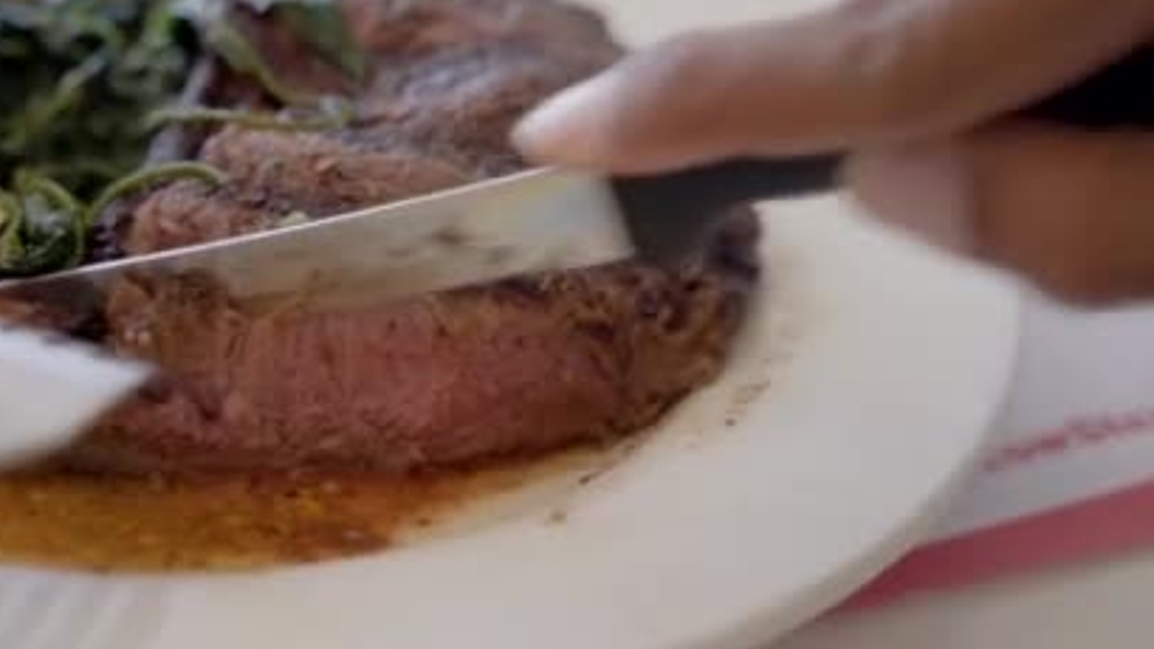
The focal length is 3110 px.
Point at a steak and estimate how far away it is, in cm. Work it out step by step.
Pixel: (421, 345)
Opposite edges: (71, 452), (749, 215)
Size in the image = √((749 - 71)² + (452 - 215)²) = 718 px
Physical size ≈ 11.6 cm
Depth = focal length · physical size / size in the image = 3110 · 11.6 / 718 = 50.2 cm
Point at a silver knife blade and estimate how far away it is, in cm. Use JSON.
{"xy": [385, 249], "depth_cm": 47.1}
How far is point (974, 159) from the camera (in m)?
0.410
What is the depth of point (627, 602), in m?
0.436
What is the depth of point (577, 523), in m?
0.458
